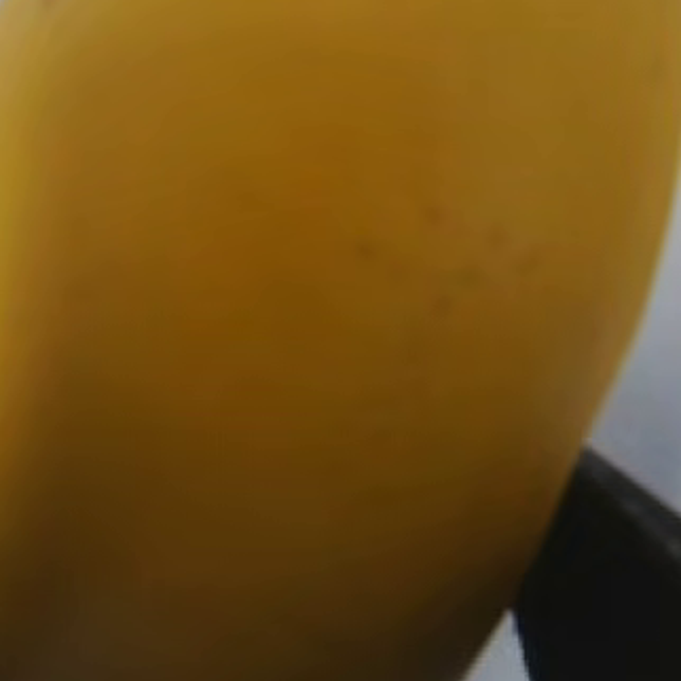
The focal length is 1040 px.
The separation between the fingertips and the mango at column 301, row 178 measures 51 mm.
